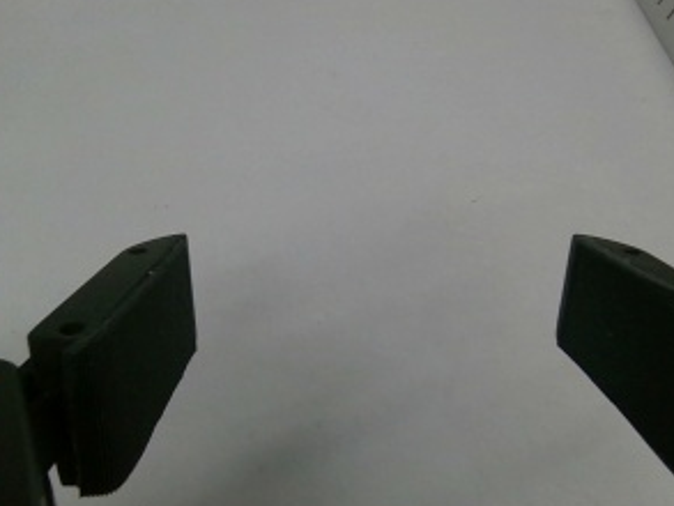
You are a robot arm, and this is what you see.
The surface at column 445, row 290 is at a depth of 162 mm.
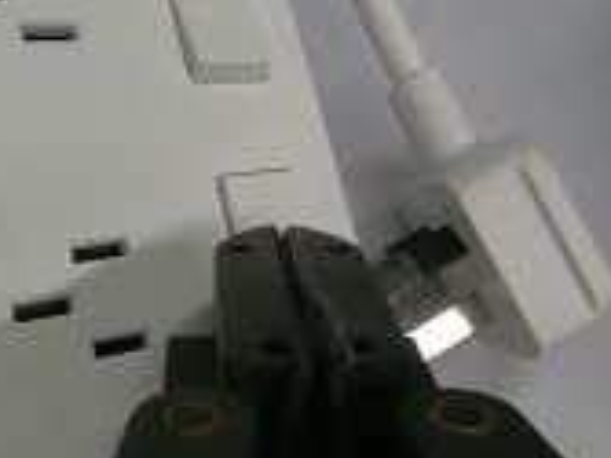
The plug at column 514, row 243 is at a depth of 132 mm.
